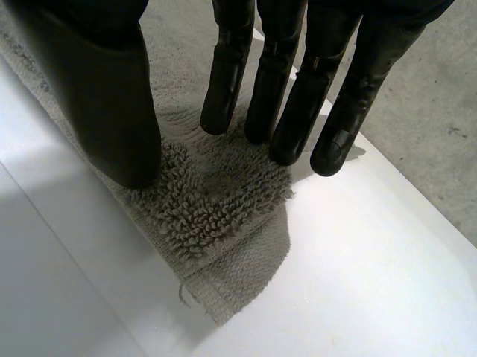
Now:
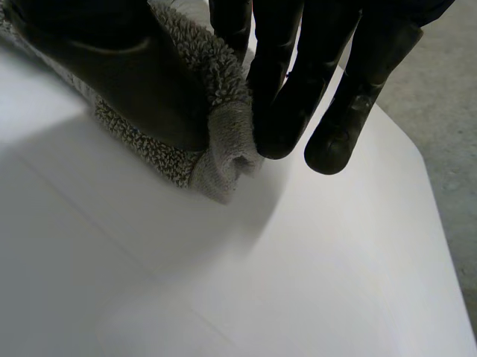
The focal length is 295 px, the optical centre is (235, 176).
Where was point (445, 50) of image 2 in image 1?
out of view
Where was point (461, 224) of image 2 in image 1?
out of view
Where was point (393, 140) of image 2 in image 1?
[476, 268]
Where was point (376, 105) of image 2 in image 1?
[446, 220]
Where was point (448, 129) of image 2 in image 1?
out of view
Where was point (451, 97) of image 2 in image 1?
out of view
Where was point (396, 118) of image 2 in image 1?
[471, 236]
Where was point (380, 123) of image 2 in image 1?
[458, 246]
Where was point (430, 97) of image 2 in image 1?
out of view
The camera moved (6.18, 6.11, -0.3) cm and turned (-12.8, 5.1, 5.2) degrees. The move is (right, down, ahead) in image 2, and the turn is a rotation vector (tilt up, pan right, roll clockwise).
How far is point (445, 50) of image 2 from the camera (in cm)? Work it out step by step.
In image 1: out of view, so can't triangulate
Estimated depth ≈ 47.5 cm
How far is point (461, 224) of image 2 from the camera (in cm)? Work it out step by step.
In image 1: out of view, so can't triangulate
Estimated depth ≈ 60.7 cm
